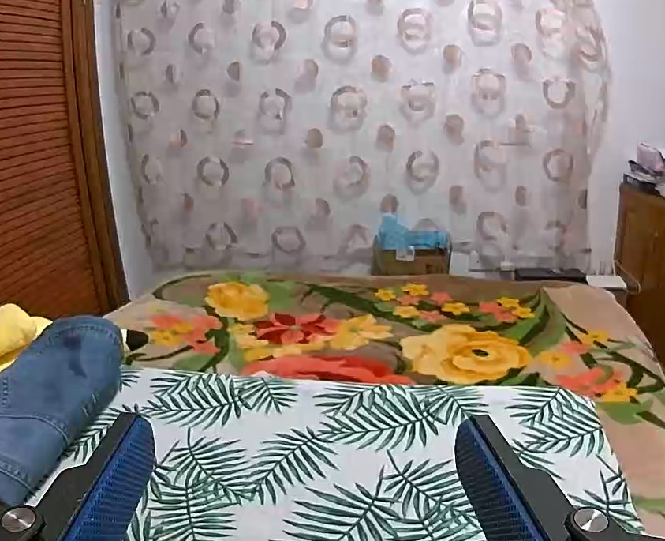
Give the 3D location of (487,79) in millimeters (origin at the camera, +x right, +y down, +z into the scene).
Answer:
(641, -789, 1913)

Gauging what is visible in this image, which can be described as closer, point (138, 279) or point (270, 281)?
point (270, 281)

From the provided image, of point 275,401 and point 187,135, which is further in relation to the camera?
point 187,135

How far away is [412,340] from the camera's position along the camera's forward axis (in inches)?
46.16

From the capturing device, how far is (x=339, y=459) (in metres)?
0.442

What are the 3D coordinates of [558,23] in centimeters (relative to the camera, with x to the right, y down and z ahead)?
(95.0, -104.1, 178.5)

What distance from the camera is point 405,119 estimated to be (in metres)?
2.009

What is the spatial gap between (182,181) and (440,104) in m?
1.160

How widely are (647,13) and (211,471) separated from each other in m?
2.367

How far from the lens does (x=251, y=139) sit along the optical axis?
6.826 feet

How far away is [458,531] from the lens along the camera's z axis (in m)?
0.350

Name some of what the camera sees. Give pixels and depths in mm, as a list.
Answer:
- floral blanket [388, 333]: 1217 mm

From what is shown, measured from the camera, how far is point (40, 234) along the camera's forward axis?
42.56 inches

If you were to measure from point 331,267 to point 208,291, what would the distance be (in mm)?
844

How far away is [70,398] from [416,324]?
95.2 cm

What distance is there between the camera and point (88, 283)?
128.3cm

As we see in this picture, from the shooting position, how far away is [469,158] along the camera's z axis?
2.024m

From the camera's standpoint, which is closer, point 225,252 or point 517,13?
point 517,13
